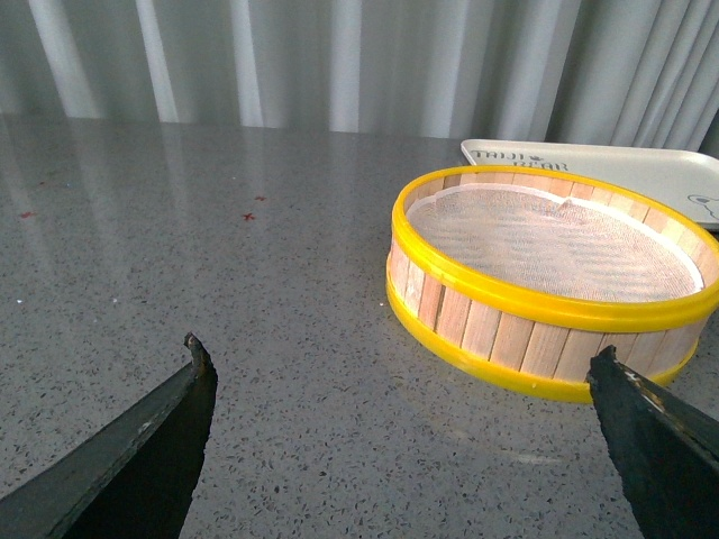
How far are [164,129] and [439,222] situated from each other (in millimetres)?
543

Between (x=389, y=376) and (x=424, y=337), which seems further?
(x=424, y=337)

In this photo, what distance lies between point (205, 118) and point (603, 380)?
770 millimetres

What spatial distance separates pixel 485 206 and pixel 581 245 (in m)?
0.086

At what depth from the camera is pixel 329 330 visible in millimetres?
303

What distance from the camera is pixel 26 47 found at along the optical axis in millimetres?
697

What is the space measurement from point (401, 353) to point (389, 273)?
0.069 meters

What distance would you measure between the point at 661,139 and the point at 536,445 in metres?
0.703

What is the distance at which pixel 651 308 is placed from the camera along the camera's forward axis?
0.228 metres

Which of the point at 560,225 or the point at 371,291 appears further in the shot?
the point at 560,225

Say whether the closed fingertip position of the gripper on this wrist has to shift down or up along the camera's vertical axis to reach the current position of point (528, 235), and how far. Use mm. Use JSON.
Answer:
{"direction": "up", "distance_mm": 56}

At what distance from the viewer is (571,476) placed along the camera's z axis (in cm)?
21.7

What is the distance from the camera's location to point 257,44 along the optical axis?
25.72 inches

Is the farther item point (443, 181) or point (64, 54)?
point (64, 54)

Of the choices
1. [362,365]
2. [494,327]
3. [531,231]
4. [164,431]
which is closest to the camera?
[164,431]

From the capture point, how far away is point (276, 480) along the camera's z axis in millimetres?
208

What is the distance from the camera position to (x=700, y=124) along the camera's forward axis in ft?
2.333

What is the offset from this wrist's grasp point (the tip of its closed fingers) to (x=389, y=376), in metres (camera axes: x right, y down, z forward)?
(0.009, 0.039, 0.167)

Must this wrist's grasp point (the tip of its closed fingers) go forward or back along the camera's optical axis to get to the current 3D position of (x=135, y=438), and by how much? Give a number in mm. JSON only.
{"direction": "back", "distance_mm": 31}

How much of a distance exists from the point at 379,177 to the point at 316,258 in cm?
21.9

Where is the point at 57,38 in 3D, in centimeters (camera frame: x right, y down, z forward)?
(-44.9, -35.5, 66.3)

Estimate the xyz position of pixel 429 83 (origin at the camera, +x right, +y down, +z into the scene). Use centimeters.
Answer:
(11.2, -30.4, 70.5)

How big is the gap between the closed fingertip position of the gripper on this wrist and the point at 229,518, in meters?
0.138

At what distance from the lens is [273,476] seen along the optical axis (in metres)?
0.209

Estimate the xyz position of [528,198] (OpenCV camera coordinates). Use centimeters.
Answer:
(15.5, -7.1, 40.8)

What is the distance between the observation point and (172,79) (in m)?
0.686

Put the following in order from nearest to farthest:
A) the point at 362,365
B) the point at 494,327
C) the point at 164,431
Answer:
the point at 164,431, the point at 494,327, the point at 362,365
